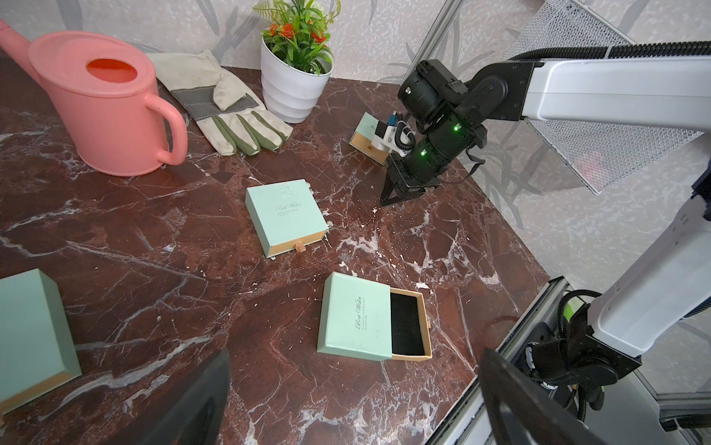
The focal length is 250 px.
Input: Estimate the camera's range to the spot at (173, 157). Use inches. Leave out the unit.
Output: 13.1
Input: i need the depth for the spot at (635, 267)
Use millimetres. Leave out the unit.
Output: 319
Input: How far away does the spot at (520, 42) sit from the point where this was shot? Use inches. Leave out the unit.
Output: 24.2
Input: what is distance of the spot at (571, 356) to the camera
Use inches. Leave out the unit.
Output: 15.2
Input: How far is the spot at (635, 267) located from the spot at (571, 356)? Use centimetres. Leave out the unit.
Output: 15.8
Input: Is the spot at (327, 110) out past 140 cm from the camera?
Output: no
